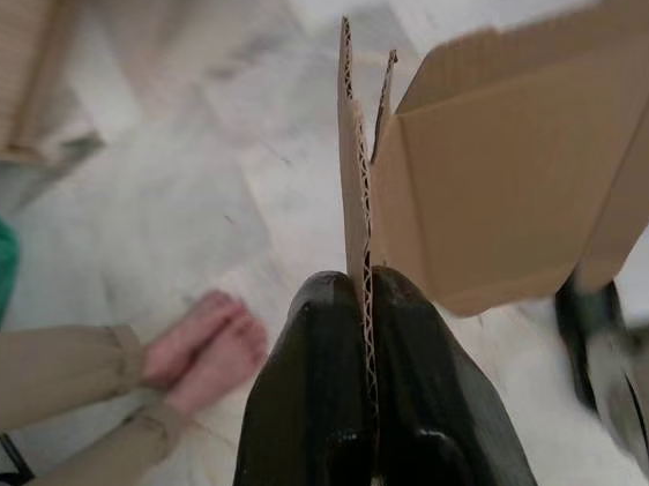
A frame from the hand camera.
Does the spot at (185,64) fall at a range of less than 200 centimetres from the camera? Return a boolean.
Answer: True
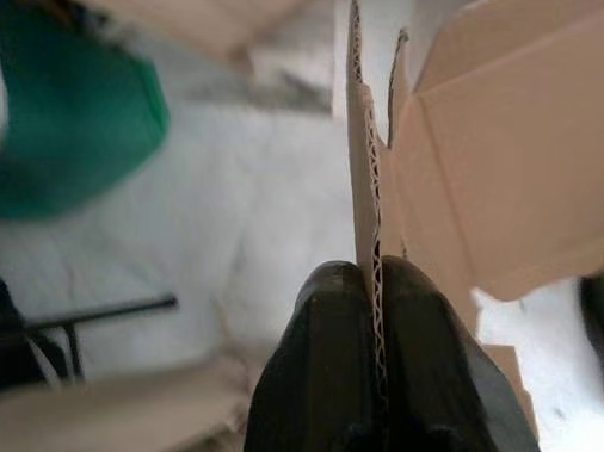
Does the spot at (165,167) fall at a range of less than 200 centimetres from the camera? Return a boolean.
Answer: True
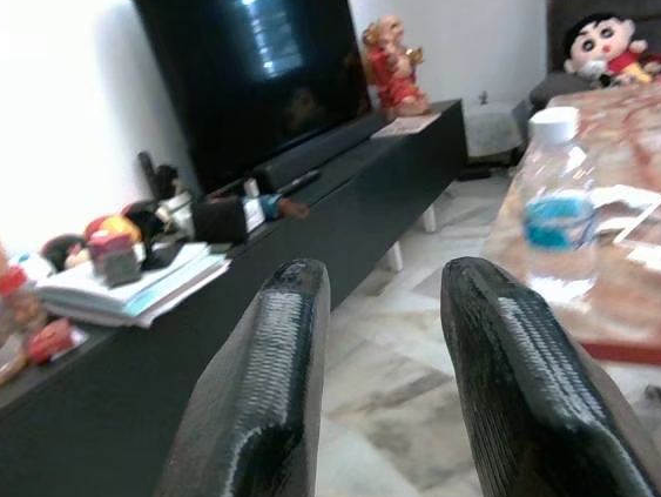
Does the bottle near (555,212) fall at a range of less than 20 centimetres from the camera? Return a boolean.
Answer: False
